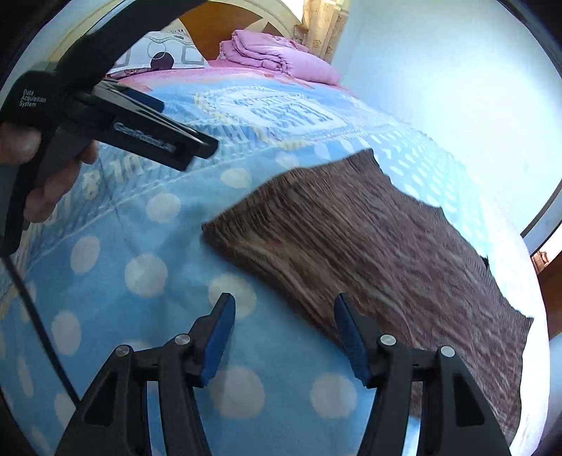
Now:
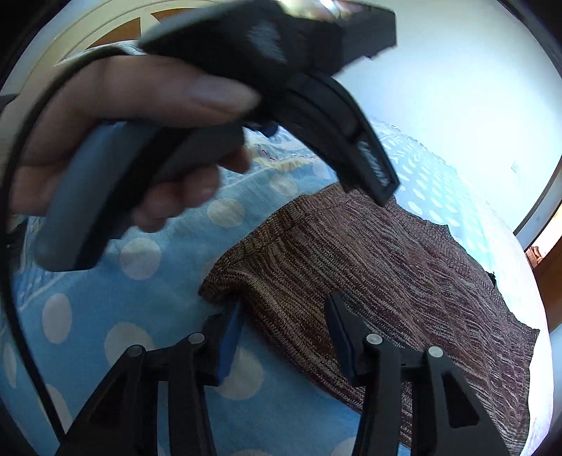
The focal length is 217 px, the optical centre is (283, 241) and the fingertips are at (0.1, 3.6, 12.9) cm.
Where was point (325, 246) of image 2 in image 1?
[315, 205]
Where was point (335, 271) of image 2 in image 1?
[323, 225]
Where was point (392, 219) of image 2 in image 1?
[383, 194]
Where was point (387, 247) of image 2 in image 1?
[375, 215]
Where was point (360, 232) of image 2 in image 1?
[350, 200]
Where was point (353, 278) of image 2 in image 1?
[338, 232]
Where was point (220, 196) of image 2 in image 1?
[233, 165]
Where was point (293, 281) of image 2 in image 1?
[286, 230]
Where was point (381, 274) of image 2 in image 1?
[366, 234]
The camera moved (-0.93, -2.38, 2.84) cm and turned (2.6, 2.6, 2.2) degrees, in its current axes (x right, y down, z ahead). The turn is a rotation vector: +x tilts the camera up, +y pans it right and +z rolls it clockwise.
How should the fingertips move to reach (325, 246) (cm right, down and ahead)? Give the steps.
Match in image 1: (315, 205)
Lens distortion: small
Corrected for the turn = (315, 205) rotated by (-2.6, -2.6, -2.2) degrees = (304, 214)
Parallax in y = 214 - 246 = -32 px
Pixels from centre = 214 - 241 = -27 px
Depth = (focal length * move down - pixels from centre * move ahead) / parallax = (217 * (-2.38) - (-27) * 2.84) / (-32) = (-516.46 - (-76.68)) / (-32) = -439.78 / (-32) = 13.7 cm
Right of the camera = (x - centre x) * depth / focal length = (325 - 283) * 13.7 / 217 = 2.7 cm
Down from the camera = (y - centre y) * depth / focal length = (246 - 241) * 13.7 / 217 = 0.3 cm
Offset = (right, down, depth) - fingertips = (2.7, 0.3, 13.7) - (0.1, 3.6, 12.9) = (2.6, -3.3, 0.8) cm
Would the fingertips close on that exact spot? no
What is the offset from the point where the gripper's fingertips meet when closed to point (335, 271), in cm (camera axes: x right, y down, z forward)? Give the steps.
Match in image 1: (323, 225)
Lens distortion: small
Corrected for the turn = (323, 225) rotated by (-2.6, -2.6, -2.2) degrees = (312, 234)
Parallax in y = 234 - 271 = -37 px
Pixels from centre = 234 - 241 = -7 px
Depth = (focal length * move down - pixels from centre * move ahead) / parallax = (217 * (-2.38) - (-7) * 2.84) / (-37) = (-516.46 - (-19.88)) / (-37) = -496.58 / (-37) = 13.4 cm
Right of the camera = (x - centre x) * depth / focal length = (335 - 283) * 13.4 / 217 = 3.2 cm
Down from the camera = (y - centre y) * depth / focal length = (271 - 241) * 13.4 / 217 = 1.9 cm
Offset = (right, down, depth) - fingertips = (3.2, 1.9, 13.4) - (0.1, 3.6, 12.9) = (3.1, -1.7, 0.5) cm
Would the fingertips close on that exact spot? maybe
